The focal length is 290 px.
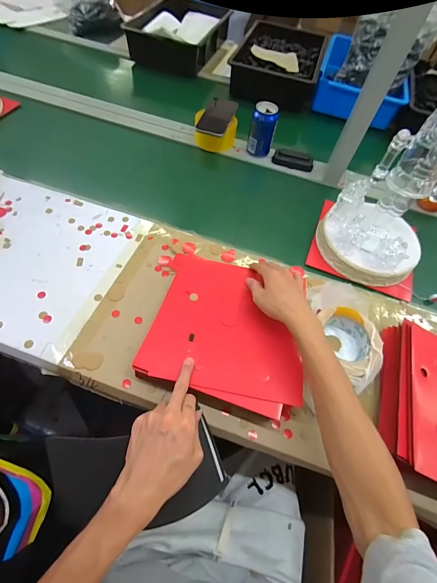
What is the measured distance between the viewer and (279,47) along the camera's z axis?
1.027 metres

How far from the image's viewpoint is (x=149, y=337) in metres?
0.437

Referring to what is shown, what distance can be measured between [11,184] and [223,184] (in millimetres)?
522

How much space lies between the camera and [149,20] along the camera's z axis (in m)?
1.037

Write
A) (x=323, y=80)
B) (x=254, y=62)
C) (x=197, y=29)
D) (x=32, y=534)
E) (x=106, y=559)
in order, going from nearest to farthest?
1. (x=106, y=559)
2. (x=32, y=534)
3. (x=323, y=80)
4. (x=254, y=62)
5. (x=197, y=29)

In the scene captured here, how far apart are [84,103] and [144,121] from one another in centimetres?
20.6

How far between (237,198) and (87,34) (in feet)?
3.050

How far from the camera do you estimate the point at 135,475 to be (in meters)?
0.311

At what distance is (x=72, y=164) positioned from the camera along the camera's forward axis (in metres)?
1.009

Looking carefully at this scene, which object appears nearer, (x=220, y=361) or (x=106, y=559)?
(x=106, y=559)

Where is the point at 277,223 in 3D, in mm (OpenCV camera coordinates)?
(171, -200, 843)

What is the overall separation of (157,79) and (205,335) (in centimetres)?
103.1

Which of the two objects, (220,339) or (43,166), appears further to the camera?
(43,166)

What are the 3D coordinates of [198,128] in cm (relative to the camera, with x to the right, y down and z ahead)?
(-5.2, -41.9, 74.3)

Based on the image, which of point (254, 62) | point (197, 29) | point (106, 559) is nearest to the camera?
point (106, 559)

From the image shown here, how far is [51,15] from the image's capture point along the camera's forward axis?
1.182 m

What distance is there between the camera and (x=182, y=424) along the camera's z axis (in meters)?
0.336

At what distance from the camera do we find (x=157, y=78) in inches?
40.59

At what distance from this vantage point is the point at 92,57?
1161mm

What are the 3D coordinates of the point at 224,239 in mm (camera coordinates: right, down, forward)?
(19, -165, 910)

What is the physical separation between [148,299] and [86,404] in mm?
841

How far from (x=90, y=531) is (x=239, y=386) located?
0.229 metres

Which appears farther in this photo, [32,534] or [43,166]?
[43,166]
